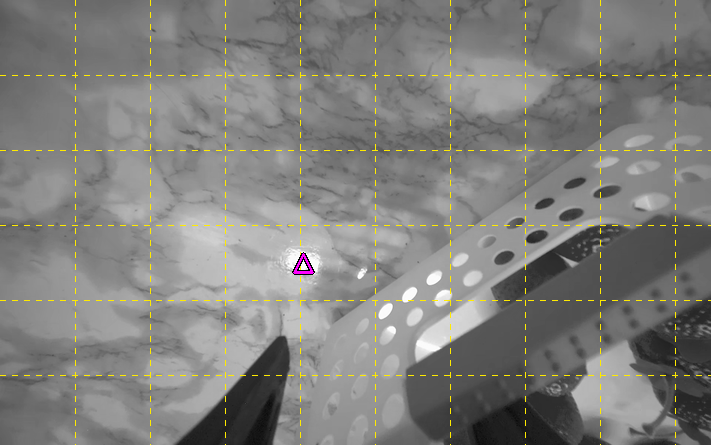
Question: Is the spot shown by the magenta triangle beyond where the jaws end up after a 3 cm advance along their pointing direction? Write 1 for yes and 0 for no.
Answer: 1

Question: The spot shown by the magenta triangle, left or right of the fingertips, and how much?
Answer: Left by 3.6 cm.

